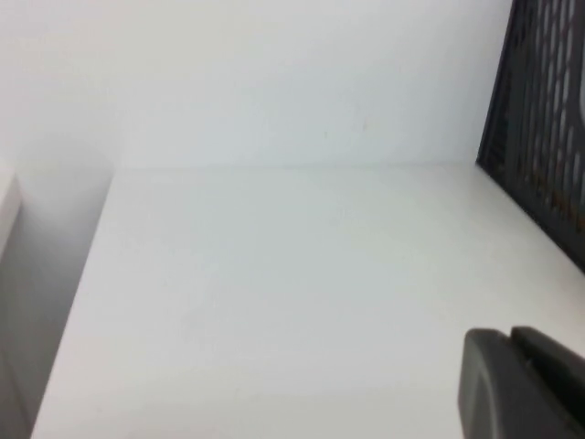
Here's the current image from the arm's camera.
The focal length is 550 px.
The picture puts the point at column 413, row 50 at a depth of 58 centimeters.
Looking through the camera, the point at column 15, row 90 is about 56 centimeters away.
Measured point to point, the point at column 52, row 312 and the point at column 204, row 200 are 27 centimeters apart.
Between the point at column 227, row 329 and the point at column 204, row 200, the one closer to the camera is the point at column 227, row 329.
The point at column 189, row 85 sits 57 centimeters from the camera.
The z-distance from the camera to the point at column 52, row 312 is 69 centimeters.
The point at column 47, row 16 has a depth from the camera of 53 centimeters.
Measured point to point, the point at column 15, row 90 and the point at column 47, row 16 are 8 centimeters apart.
